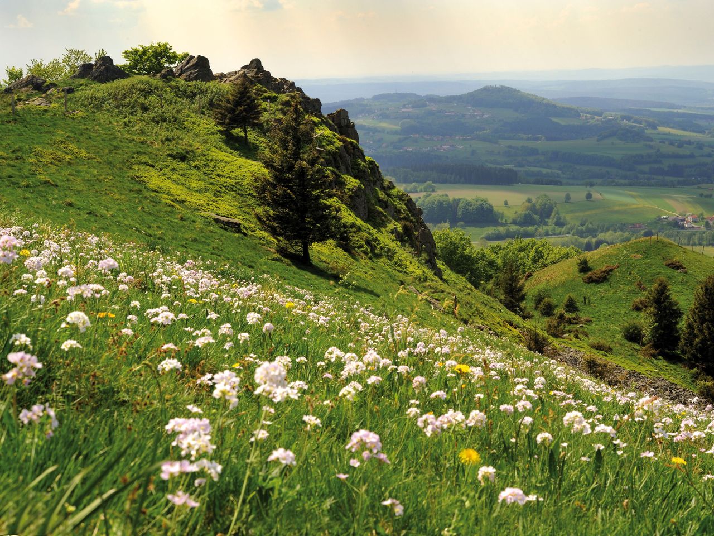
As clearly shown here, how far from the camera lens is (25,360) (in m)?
2.42

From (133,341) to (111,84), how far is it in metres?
76.0

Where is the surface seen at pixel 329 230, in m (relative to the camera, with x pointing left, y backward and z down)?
(2.25, -36.97, -3.08)

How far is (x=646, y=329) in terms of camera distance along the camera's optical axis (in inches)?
2440

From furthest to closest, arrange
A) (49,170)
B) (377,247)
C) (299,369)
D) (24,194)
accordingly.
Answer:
(377,247), (49,170), (24,194), (299,369)

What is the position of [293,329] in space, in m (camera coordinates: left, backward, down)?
(1.02, -7.18, 0.99)

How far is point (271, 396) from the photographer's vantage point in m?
2.78

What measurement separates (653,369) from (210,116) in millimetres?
69112

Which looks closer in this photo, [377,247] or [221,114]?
[377,247]

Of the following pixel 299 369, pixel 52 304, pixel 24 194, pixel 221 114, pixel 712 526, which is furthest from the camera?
pixel 221 114

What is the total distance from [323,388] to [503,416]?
2.07 meters

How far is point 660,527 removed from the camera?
3.18 m

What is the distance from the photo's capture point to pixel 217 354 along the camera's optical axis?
4.99 m

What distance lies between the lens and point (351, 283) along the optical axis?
34188mm

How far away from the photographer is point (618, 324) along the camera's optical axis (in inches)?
2707

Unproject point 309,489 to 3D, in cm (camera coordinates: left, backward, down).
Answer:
(29, -279, 138)

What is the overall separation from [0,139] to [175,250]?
2506cm

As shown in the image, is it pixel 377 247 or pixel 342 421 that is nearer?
pixel 342 421

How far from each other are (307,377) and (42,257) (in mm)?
4314

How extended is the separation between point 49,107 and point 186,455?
208 ft

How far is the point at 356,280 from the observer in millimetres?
37094

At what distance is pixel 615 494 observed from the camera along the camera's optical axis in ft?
12.1
